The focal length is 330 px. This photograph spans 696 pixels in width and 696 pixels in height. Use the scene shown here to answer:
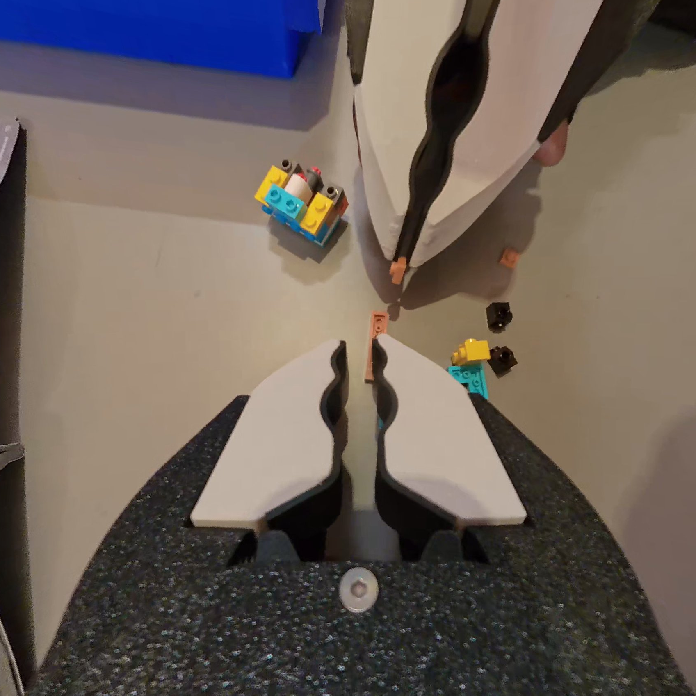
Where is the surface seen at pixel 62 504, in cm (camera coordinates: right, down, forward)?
(-11.3, 6.3, 13.3)

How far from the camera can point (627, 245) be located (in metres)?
0.169

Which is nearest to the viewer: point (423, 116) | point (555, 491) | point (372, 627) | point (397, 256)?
point (372, 627)

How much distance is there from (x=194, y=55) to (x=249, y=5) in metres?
0.046

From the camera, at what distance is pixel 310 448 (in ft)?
0.254

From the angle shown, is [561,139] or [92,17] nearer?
[561,139]

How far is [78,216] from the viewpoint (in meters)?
0.169

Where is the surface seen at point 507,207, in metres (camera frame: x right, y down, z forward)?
(0.084, -0.073, 0.174)

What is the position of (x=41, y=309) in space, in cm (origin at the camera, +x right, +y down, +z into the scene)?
(-13.8, -1.7, 15.6)

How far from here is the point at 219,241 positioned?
6.57 inches

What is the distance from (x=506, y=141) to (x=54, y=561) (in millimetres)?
221

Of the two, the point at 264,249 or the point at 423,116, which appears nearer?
the point at 423,116

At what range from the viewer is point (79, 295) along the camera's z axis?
0.518ft

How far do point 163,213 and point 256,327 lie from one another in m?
0.076

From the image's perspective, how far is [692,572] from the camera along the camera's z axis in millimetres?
127

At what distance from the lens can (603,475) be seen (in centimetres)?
13.7

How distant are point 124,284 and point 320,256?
9.2 cm

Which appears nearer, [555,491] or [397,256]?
[555,491]

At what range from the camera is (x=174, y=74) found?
0.636 ft

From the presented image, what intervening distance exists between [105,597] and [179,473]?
24mm

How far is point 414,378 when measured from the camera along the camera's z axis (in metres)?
0.100

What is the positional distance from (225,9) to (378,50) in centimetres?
10.9

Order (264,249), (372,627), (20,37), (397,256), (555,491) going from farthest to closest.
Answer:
(20,37) → (264,249) → (397,256) → (555,491) → (372,627)
